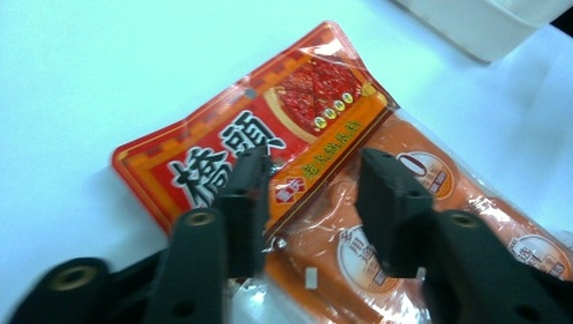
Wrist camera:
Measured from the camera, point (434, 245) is 69 mm away.
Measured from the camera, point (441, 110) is 249 mm away.
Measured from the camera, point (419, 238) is 76 mm away.
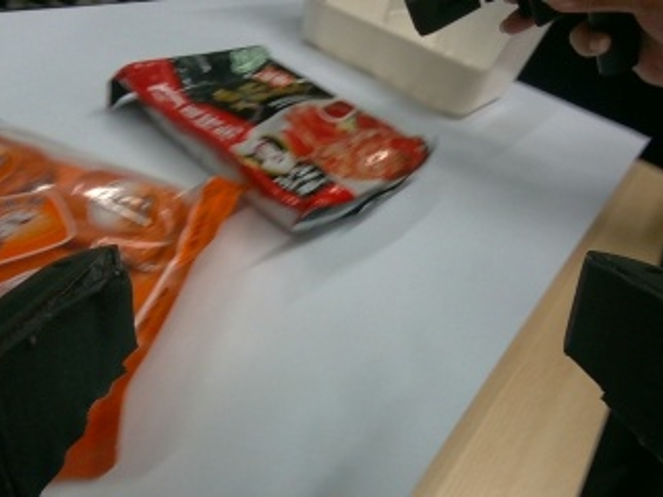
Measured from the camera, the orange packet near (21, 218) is 193 mm away.
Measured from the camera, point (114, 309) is 81 mm away.
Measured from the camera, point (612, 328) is 78 mm away.
